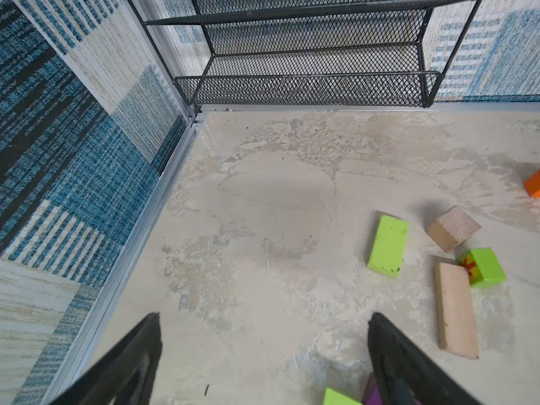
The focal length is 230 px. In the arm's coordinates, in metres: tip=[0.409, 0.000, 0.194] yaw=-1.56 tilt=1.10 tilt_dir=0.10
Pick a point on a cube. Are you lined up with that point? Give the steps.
Cube: pixel (479, 259)
Where the gripper would land if it went straight down: (295, 349)
Error right in the picture ≈ 0.181 m
Error up in the picture ≈ 0.063 m
Picture right, in the arm's axes = (cos(yaw), sin(yaw)) = (cos(-1.56), sin(-1.56)) = (0.011, -1.000)
Picture up, in the arm's axes = (-sin(yaw), cos(yaw)) = (1.000, 0.011)
Move = error right · picture right + error up · picture up = 0.181 · (0.011, -1.000) + 0.063 · (1.000, 0.011) = (0.065, -0.180) m
Target = tip + move = (0.409, 0.000) + (0.065, -0.180) = (0.474, -0.180) m
Distance to move = √(0.065² + (-0.180)²) = 0.191 m
Lined up (within 0.02 m)? 0.191 ≥ 0.02, so no
